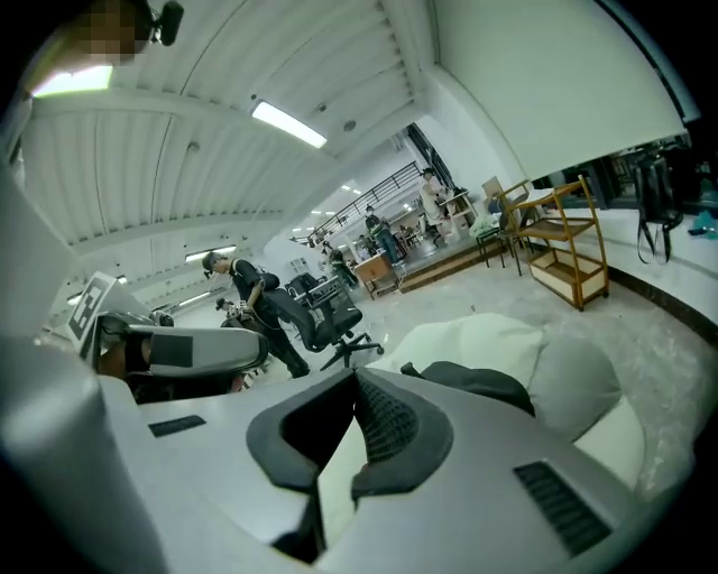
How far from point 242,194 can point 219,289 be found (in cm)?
302.1

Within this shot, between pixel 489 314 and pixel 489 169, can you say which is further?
pixel 489 169

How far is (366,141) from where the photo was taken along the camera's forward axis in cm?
265.1

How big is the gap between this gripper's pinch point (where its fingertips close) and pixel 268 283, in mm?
1581

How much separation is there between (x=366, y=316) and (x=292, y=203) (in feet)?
10.351

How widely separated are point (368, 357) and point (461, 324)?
1.230 metres

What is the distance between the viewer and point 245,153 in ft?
5.593

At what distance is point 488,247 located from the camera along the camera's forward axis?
2.032 m

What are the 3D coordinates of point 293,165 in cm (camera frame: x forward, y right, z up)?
(253.8, -110.1, 209.2)

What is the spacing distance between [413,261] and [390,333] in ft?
6.820

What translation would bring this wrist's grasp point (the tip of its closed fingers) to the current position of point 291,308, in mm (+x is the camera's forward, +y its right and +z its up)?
(1373, -583, -178)

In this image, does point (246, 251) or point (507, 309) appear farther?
point (246, 251)

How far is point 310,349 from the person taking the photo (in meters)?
1.435

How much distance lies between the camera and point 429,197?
2.921 meters

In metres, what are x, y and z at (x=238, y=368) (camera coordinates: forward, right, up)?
(0.099, -0.084, -0.061)

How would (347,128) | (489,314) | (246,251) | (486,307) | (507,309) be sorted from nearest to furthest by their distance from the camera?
(489,314), (507,309), (486,307), (347,128), (246,251)

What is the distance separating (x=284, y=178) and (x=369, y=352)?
10.681 feet

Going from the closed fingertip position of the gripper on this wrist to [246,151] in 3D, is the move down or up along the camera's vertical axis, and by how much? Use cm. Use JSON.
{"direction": "up", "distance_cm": 182.8}

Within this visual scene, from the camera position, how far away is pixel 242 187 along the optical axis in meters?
2.321

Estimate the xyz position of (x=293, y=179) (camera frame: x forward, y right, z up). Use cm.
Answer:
(293.9, -123.5, 205.6)

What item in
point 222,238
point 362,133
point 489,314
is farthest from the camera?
point 222,238

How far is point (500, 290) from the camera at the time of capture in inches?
50.23

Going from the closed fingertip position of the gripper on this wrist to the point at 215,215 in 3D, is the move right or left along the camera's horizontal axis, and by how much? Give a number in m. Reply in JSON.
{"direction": "left", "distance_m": 2.547}

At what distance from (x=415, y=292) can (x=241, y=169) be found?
3.236 metres

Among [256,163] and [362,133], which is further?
[362,133]

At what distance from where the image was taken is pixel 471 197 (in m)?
2.628

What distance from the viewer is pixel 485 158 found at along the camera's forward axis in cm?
153.9
